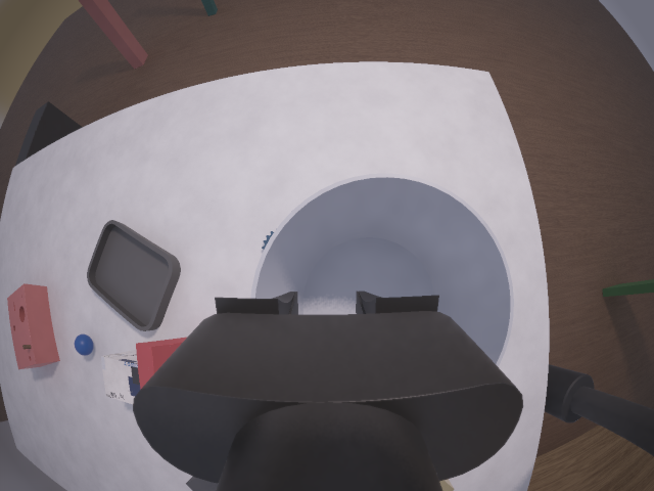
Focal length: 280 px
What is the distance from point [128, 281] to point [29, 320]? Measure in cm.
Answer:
29.7
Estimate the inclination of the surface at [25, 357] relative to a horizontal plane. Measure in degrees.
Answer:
0
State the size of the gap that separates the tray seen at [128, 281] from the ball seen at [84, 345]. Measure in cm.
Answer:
8.8
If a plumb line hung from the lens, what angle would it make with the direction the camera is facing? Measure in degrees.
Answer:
11
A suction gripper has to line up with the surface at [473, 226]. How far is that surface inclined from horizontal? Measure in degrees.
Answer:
90
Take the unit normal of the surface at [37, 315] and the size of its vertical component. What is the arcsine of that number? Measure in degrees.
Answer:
0
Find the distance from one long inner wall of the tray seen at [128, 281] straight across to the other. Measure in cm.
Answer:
11.4
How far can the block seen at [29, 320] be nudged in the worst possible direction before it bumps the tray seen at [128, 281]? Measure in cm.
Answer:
19.8
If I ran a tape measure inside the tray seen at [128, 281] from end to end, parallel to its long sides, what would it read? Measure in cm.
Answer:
17.4
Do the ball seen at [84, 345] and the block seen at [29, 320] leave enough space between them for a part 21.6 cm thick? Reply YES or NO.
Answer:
NO
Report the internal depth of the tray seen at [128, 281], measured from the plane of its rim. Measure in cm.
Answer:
1.6
